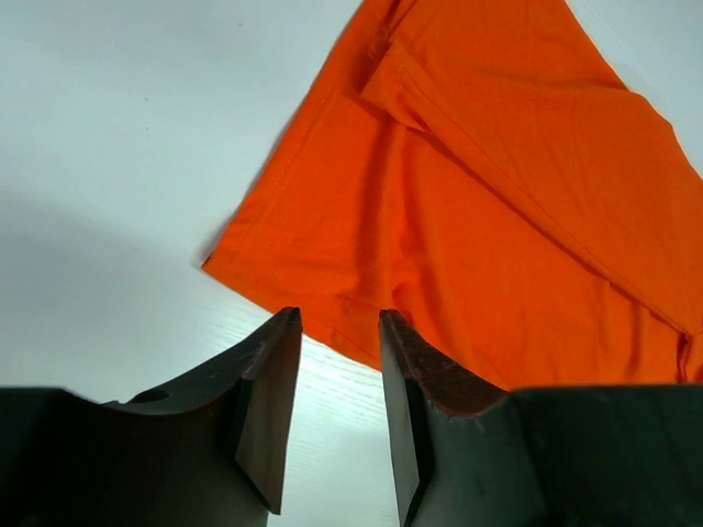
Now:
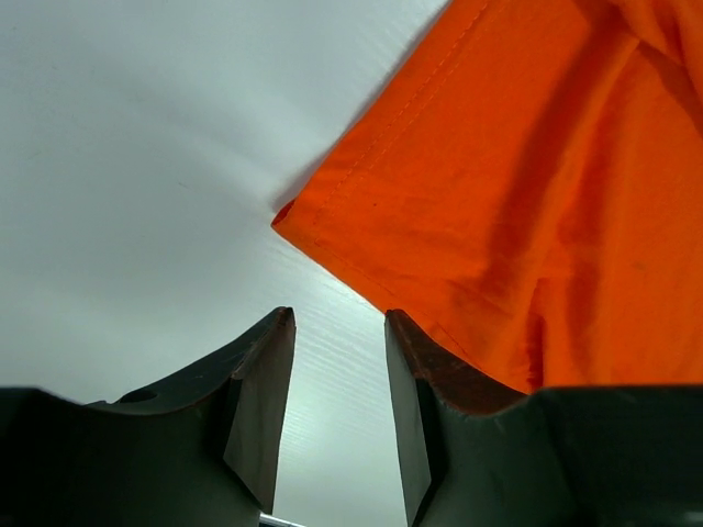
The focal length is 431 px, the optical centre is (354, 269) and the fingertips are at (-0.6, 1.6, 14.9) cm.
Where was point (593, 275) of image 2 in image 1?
[431, 272]
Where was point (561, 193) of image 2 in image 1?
[391, 220]
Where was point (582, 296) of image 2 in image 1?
[429, 290]
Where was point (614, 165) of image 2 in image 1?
[420, 199]
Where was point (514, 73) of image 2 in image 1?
[341, 151]
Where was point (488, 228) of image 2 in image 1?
[352, 252]
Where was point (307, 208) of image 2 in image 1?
[224, 252]
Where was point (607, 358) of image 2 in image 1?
[465, 337]
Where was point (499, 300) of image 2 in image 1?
[371, 299]
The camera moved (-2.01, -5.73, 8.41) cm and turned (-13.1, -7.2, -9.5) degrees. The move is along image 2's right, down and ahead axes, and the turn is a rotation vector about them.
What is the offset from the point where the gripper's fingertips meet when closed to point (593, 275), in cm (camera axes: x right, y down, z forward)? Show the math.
Same point in image 1: (431, 272)
Lens distortion: small
With the camera's turn undone = (431, 272) rotated by (13.1, 7.2, 9.5) degrees = (498, 189)
Disparity in x = 498 - 593 = -95 px
Pixels from centre = 498 - 354 = 144 px
Depth = (focal length * move right - pixels from centre * move ahead) / disparity = (431 * (-2.01) - 144 * 8.41) / (-95) = (-866.31 - 1211.04) / (-95) = -2077.35 / (-95) = 21.9 cm
Right of the camera ≈ 12.3 cm
Down from the camera ≈ 0.3 cm
Offset = (right, down, depth) - fingertips = (12.3, 0.3, 21.9) - (-0.6, 1.6, 14.9) = (12.9, -1.3, 7.0) cm
Is that point where the fingertips would close? no
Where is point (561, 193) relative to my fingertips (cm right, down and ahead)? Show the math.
Same point in image 1: (391, 220)
Lens distortion: small
With the camera's turn undone = (391, 220) rotated by (13.1, 7.2, 9.5) degrees = (467, 126)
Disparity in x = 467 - 561 = -94 px
Pixels from centre = 467 - 354 = 113 px
Depth = (focal length * move right - pixels from centre * move ahead) / disparity = (431 * (-2.01) - 113 * 8.41) / (-94) = (-866.31 - 950.33) / (-94) = -1816.64 / (-94) = 19.3 cm
Right of the camera = (x - centre x) * depth / focal length = (561 - 354) * 19.3 / 431 = 9.3 cm
Down from the camera = (y - centre y) * depth / focal length = (193 - 269) * 19.3 / 431 = -3.4 cm
Offset = (right, down, depth) - fingertips = (9.3, -3.4, 19.3) - (-0.6, 1.6, 14.9) = (9.9, -5.0, 4.4) cm
Is that point where the fingertips would close? no
